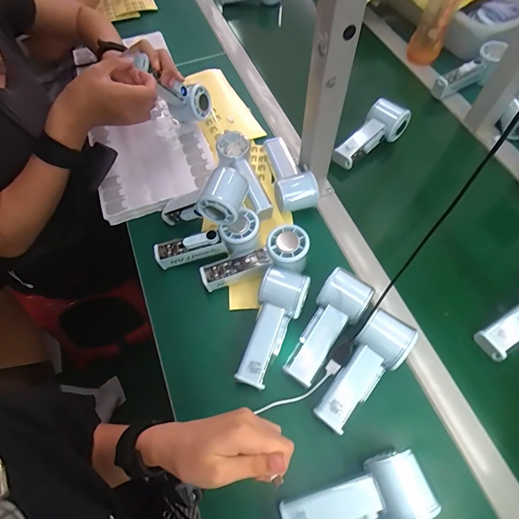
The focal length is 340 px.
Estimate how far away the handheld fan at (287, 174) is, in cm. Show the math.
Edge pixels: (279, 137), (297, 211)
True span ≈ 12.3 cm
Apparent span = √((297 - 279)² + (211 - 137)²) = 76 px
Depth = focal length · true span / apparent span = 340 · 12.3 / 76 = 55.0 cm
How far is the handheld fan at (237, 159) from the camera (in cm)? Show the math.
Edge pixels: (227, 130), (260, 220)
True span ≈ 15.2 cm
Apparent span = √((260 - 227)² + (220 - 130)²) = 96 px
Depth = focal length · true span / apparent span = 340 · 15.2 / 96 = 53.8 cm
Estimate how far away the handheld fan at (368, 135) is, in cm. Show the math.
Edge pixels: (399, 105), (345, 169)
True span ≈ 14.6 cm
Apparent span = √((399 - 345)² + (169 - 105)²) = 84 px
Depth = focal length · true span / apparent span = 340 · 14.6 / 84 = 59.1 cm
